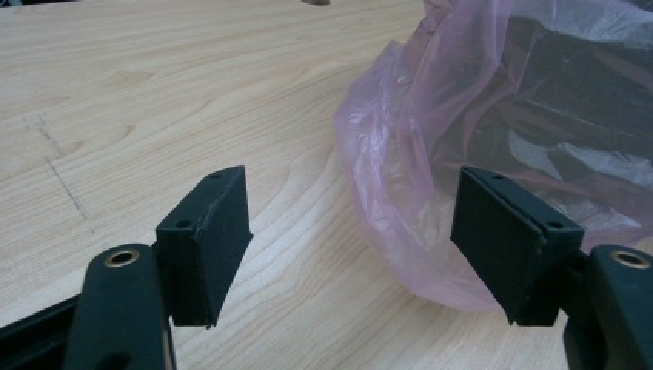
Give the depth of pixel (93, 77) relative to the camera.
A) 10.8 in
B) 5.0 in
A
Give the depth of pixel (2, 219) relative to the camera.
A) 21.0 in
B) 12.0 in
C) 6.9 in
C
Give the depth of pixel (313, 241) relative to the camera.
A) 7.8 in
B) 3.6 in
A
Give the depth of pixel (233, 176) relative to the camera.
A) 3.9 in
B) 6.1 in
A
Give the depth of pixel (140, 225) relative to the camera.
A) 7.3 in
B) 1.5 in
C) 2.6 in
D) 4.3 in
A
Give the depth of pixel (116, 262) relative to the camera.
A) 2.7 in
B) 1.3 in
A
